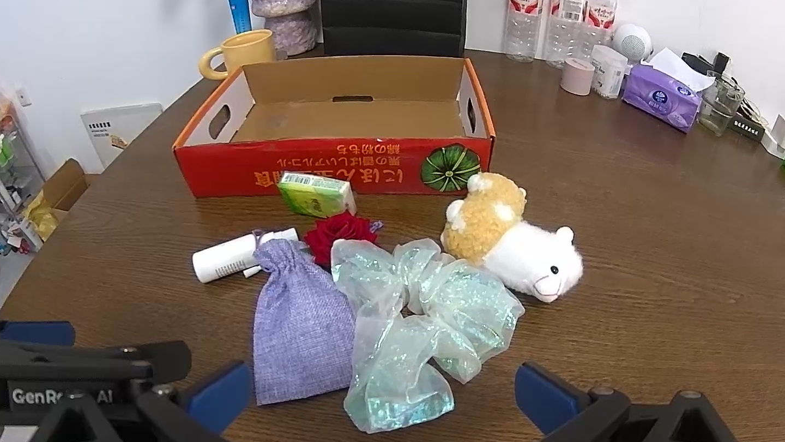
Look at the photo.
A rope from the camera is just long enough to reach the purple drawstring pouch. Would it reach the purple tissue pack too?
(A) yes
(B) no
(B) no

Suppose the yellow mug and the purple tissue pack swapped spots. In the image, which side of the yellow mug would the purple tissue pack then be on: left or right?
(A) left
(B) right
(A) left

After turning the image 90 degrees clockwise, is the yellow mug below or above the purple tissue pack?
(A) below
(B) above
(B) above

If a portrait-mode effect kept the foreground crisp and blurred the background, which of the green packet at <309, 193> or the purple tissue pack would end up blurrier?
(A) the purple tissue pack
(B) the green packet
(A) the purple tissue pack

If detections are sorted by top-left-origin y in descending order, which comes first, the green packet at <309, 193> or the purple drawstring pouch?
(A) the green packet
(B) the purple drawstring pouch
(B) the purple drawstring pouch

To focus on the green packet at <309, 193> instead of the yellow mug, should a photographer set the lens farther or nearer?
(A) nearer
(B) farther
(A) nearer

